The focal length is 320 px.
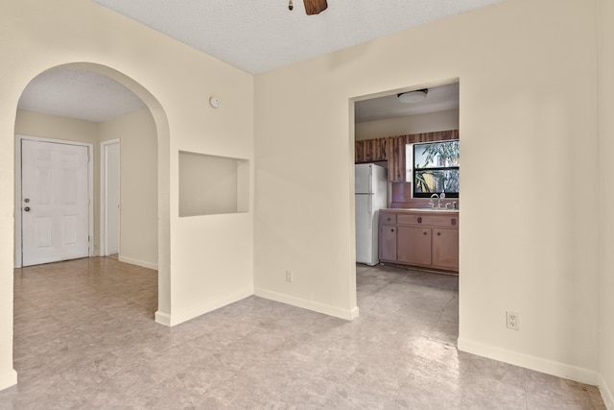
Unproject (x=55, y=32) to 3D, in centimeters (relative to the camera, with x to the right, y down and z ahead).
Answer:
(-164, -112, 206)

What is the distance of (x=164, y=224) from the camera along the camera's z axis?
2.83 m

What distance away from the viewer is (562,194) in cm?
202

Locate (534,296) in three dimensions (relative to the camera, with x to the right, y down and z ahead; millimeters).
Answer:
(1517, 607, 2107)

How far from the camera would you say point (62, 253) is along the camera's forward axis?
5398 mm

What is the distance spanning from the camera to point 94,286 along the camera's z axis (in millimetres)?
3934

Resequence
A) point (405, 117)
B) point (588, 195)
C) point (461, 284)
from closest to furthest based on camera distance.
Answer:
point (588, 195) < point (461, 284) < point (405, 117)

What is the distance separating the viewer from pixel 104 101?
4527 mm

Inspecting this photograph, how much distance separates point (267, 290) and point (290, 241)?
656 millimetres

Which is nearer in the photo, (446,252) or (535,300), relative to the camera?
(535,300)

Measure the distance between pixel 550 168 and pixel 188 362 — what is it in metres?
2.74

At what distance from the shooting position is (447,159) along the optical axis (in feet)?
16.9

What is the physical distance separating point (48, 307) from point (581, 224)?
4.58 metres

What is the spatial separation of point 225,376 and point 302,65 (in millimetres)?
2796

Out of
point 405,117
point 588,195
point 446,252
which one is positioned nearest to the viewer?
point 588,195

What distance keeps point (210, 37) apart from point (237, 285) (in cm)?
243

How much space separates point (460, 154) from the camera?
2.37 m

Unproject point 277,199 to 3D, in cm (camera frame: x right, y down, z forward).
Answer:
(-31, -6, 340)

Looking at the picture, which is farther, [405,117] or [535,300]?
[405,117]

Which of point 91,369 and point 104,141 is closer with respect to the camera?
point 91,369

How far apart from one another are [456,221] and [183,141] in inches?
143

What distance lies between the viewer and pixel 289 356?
2.27 metres

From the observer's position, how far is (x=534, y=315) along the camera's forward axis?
211 cm
